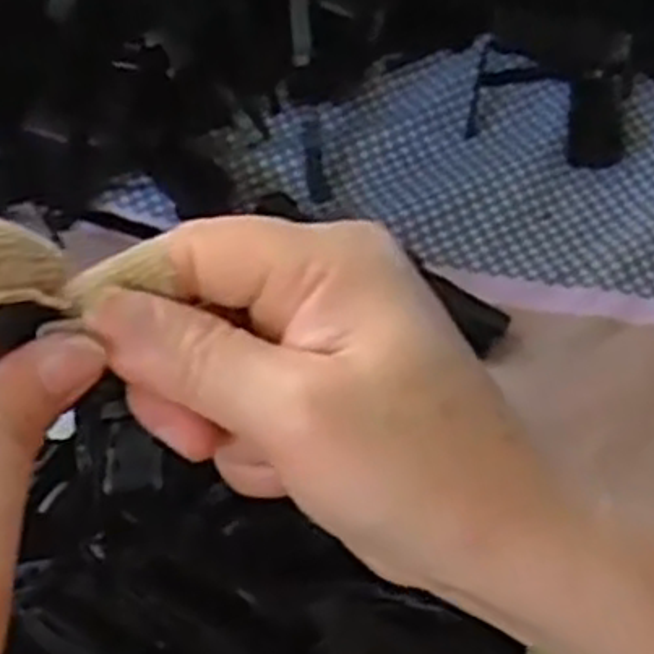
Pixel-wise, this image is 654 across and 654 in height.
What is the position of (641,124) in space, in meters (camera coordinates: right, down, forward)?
(0.125, -0.080, 0.444)

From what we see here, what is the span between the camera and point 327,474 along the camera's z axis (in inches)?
8.39

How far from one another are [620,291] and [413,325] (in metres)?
0.196

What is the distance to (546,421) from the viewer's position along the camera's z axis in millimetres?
362

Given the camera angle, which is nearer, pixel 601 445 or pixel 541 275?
pixel 601 445

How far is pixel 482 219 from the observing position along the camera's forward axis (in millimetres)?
416

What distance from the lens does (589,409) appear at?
36.6 centimetres

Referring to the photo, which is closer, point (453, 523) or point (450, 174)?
point (453, 523)

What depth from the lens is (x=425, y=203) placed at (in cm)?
41.9

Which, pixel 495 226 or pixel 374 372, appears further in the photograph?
pixel 495 226

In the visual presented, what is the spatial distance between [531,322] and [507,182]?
0.230ft

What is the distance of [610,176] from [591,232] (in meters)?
0.029

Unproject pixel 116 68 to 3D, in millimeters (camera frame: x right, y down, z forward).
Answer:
(-74, -90, 379)

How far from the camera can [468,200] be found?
42.0cm

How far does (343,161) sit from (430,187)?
36 millimetres

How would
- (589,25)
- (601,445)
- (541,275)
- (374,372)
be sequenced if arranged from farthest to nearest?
(589,25) > (541,275) > (601,445) > (374,372)

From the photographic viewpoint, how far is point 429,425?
0.212 meters

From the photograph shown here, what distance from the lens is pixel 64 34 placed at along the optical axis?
0.366 metres

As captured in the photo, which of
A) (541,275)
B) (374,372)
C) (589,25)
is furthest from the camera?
(589,25)

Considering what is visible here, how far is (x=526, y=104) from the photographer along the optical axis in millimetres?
448

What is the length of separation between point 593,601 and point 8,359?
0.132 metres

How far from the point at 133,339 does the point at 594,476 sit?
7.32 inches

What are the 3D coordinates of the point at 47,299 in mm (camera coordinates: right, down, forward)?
(-54, -5, 207)
